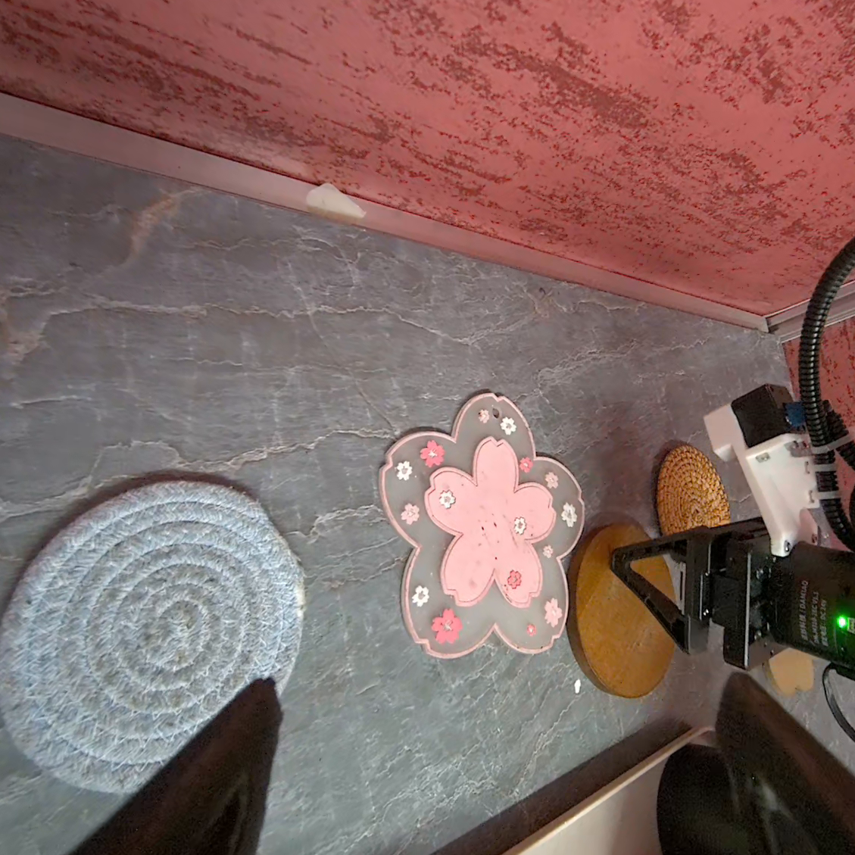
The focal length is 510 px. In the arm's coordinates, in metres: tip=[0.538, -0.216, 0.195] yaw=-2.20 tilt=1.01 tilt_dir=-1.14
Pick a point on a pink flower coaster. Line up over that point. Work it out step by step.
Pink flower coaster: pixel (486, 510)
Where the gripper would land: (261, 657)
Error right in the image ≈ 0.123 m
Error up in the image ≈ 0.074 m
Image right, in the arm's axes = (cos(yaw), sin(yaw)) = (cos(-2.20), sin(-2.20)) = (-0.589, -0.808)
Image up, in the arm's axes = (-sin(yaw), cos(yaw)) = (0.808, -0.589)
Move = error right * image right + error up * image up = 0.123 * (-0.589, -0.808) + 0.074 * (0.808, -0.589) = (-0.013, -0.143) m
Target = tip + move = (0.538, -0.216) + (-0.013, -0.143) = (0.525, -0.359) m
Distance to move = sqrt((-0.013)^2 + (-0.143)^2) = 0.144 m
Lined up before the move (within 0.02 m)? 0.144 >= 0.02, so no
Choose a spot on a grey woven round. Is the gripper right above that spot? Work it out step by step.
Grey woven round: pixel (153, 611)
Where the gripper would land: (261, 657)
Error right in the image ≈ -0.044 m
Error up in the image ≈ 0.018 m
Image right, in the arm's axes = (cos(yaw), sin(yaw)) = (cos(-2.20), sin(-2.20)) = (-0.589, -0.808)
Image up, in the arm's axes = (-sin(yaw), cos(yaw)) = (0.808, -0.589)
Move = error right * image right + error up * image up = -0.044 * (-0.589, -0.808) + 0.018 * (0.808, -0.589) = (0.040, 0.025) m
Target = tip + move = (0.538, -0.216) + (0.040, 0.025) = (0.578, -0.191) m
Distance to move = sqrt(0.040^2 + 0.025^2) = 0.047 m
Lined up (within 0.02 m)? 0.047 >= 0.02, so no
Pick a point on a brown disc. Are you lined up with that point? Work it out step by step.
Brown disc: pixel (622, 646)
Where the gripper would land: (261, 657)
Error right in the image ≈ 0.234 m
Error up in the image ≈ -0.002 m
Image right, in the arm's axes = (cos(yaw), sin(yaw)) = (cos(-2.20), sin(-2.20)) = (-0.589, -0.808)
Image up, in the arm's axes = (-sin(yaw), cos(yaw)) = (0.808, -0.589)
Move = error right * image right + error up * image up = 0.234 * (-0.589, -0.808) + (-0.002) * (0.808, -0.589) = (-0.139, -0.188) m
Target = tip + move = (0.538, -0.216) + (-0.139, -0.188) = (0.399, -0.404) m
Distance to move = sqrt((-0.139)^2 + (-0.188)^2) = 0.234 m
Lined up (within 0.02 m)? 0.234 >= 0.02, so no
